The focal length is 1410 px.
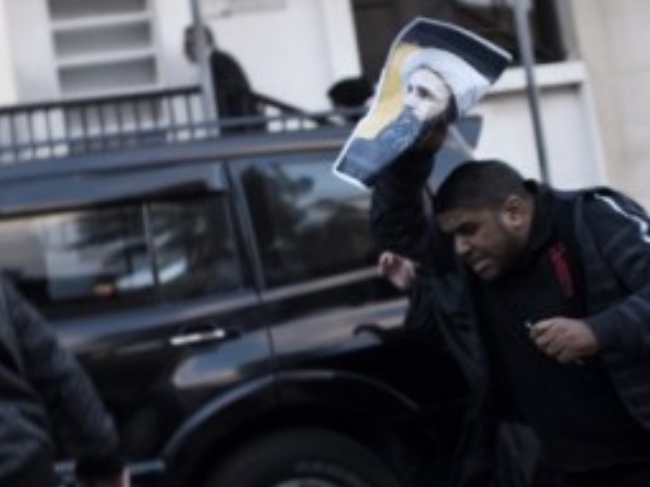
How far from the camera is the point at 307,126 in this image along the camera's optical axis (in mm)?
6292

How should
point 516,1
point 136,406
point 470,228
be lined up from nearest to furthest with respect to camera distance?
point 470,228 < point 136,406 < point 516,1

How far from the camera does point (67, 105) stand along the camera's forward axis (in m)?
9.18

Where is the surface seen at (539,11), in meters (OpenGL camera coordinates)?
(1.68, 1.84, -11.38)

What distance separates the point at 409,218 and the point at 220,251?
71.3 inches

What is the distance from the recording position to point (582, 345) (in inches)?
124

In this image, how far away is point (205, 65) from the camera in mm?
8954

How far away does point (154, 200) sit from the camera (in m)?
5.48

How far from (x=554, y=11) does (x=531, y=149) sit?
126 centimetres

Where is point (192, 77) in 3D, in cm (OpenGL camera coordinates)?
(-95, 119, -1004)

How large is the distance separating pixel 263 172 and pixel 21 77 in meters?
4.86

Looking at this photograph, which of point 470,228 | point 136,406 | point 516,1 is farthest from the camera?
point 516,1

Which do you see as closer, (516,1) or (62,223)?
(62,223)

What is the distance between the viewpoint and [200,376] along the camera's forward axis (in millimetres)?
5296

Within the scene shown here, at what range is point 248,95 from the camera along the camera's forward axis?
954 centimetres

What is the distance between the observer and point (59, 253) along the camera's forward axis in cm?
537

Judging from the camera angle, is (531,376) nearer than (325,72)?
Yes

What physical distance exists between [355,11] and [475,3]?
967 mm

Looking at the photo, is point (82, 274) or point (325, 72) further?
point (325, 72)

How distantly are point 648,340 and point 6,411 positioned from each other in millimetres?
1412

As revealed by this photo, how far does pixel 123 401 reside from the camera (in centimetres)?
523

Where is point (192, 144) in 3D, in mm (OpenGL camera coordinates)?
(-530, 398, -5608)

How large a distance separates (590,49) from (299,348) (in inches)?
246
